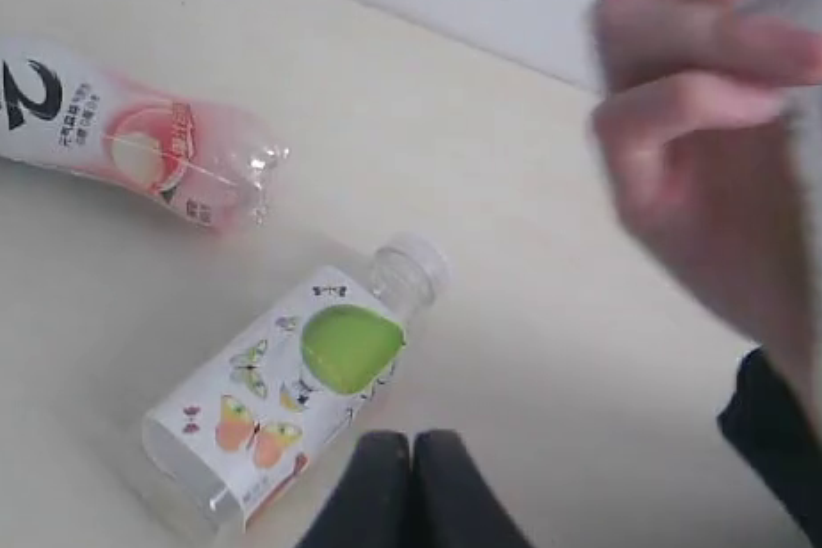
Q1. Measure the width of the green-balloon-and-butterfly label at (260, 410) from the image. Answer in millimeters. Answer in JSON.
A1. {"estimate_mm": 60}

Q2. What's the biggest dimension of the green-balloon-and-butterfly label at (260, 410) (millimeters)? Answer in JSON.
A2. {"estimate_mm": 106}

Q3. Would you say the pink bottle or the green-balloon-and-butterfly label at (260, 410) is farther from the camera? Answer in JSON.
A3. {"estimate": "pink bottle"}

